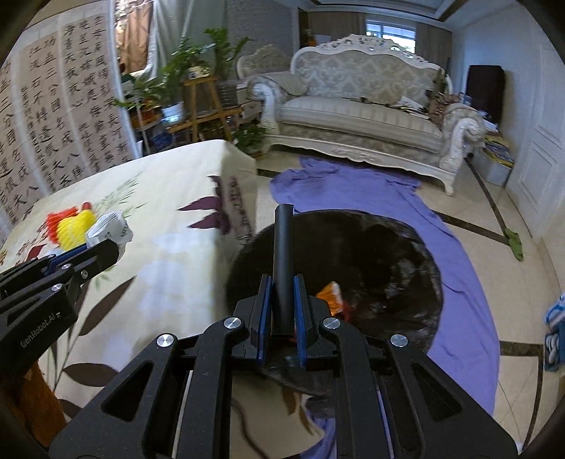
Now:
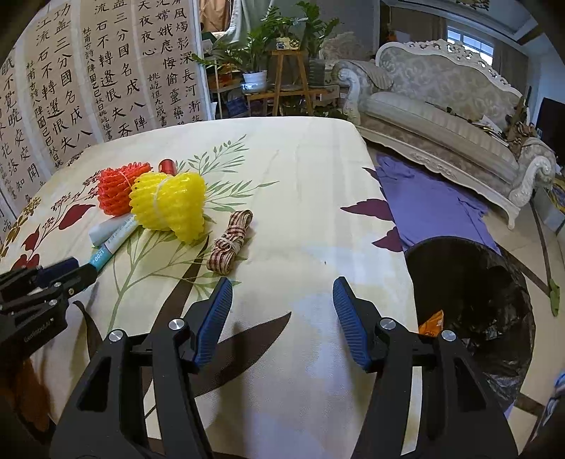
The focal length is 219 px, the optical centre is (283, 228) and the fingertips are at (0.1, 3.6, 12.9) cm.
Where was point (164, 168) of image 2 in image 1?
[84, 209]
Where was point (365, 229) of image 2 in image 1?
[188, 219]
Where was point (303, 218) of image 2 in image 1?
[154, 221]
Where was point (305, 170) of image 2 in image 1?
[168, 189]
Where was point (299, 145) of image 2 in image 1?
[172, 171]
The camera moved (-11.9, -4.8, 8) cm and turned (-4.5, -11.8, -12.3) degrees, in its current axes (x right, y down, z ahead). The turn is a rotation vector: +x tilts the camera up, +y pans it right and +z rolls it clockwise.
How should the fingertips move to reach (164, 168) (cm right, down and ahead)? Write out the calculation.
Match in image 1: (84, 209)
Lens distortion: too large to triangulate
Estimated depth ≈ 22.2 cm
Right of the camera ≈ -14.0 cm
Down from the camera ≈ -7.0 cm
Offset = (right, down, depth) - fingertips = (-14.0, -7.0, 22.2) - (0.1, 3.6, 12.9) = (-14.1, -10.6, 9.3) cm
Is that point where the fingertips would close? no
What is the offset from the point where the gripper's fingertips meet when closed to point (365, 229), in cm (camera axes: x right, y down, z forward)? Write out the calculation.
Match in image 1: (188, 219)
Lens distortion: too large to triangulate
Estimated depth ≈ 17.0 cm
Right of the camera ≈ 6.7 cm
Down from the camera ≈ 0.1 cm
Offset = (right, down, depth) - fingertips = (6.7, 0.1, 17.0) - (0.1, 3.6, 12.9) = (6.6, -3.5, 4.1) cm
Is that point where the fingertips would close? no
